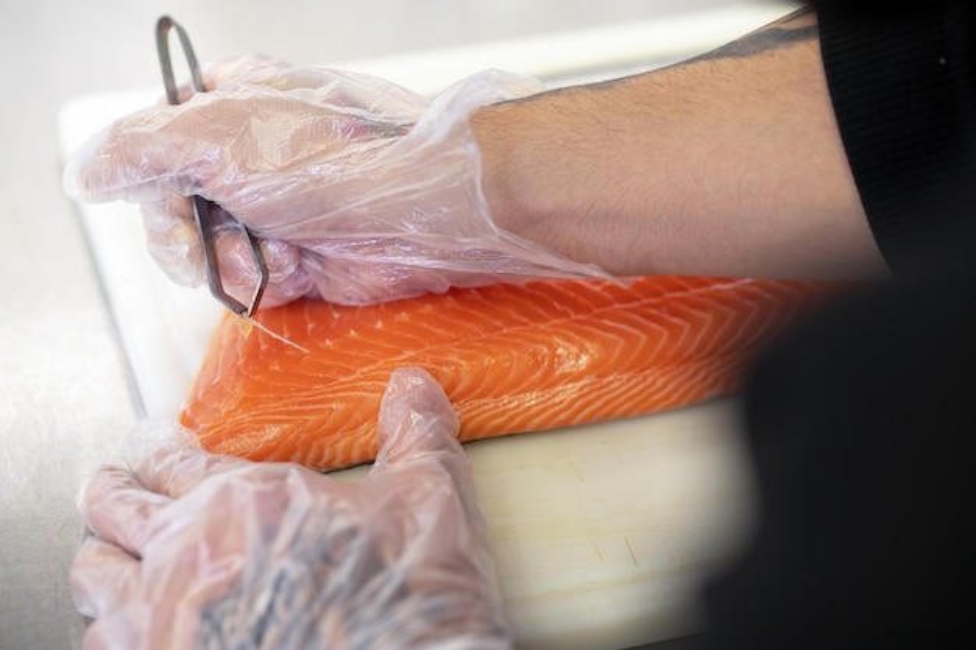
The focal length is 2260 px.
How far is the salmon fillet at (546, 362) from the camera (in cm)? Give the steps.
Edge pixels: (210, 342), (828, 289)
Physical size: about 30.4 cm
Apparent size = sqrt((828 - 210)^2 + (342 - 289)^2) = 620 px
Distance from the camera = focal length * physical size / apparent size = 2260 * 30.4 / 620 = 110.8 cm
